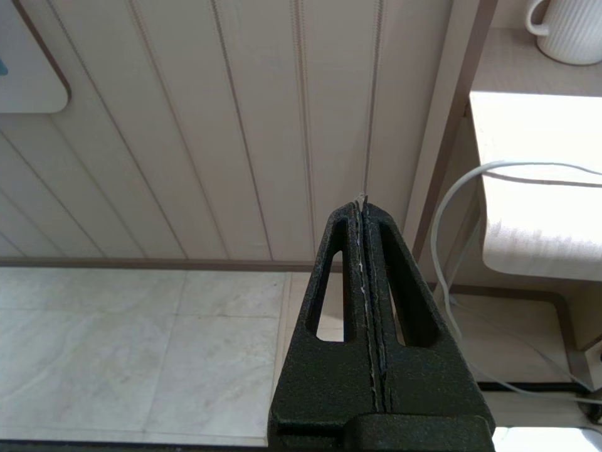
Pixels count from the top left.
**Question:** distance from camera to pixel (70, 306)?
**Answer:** 109.6 centimetres

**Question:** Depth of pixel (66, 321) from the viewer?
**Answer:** 107.5 centimetres

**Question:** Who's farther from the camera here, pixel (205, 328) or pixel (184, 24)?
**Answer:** pixel (205, 328)

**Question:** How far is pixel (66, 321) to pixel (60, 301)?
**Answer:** 6.6 centimetres

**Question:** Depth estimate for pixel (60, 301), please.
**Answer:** 110.9 centimetres

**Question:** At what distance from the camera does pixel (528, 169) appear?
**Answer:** 38.7 centimetres

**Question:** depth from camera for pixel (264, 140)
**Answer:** 76.7 centimetres

